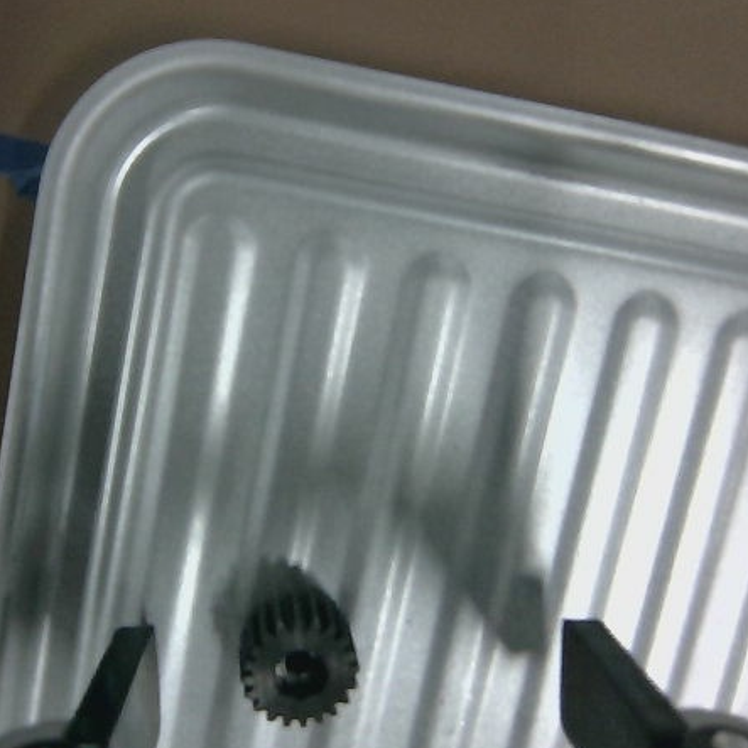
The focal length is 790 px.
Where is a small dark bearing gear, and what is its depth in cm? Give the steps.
Pixel: (299, 659)
Edges: (266, 599), (323, 713)
Span in pixels = sqrt((323 - 266)**2 + (713 - 599)**2) = 127 px
Actual span ~ 2.2 cm
Depth = focal length * actual span / span in pixels = 790 * 2.2 / 127 = 13.7 cm
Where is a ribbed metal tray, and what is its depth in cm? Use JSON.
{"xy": [483, 358], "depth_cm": 14.6}
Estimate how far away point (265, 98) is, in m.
0.133
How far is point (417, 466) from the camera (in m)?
0.148
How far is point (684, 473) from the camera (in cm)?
15.1
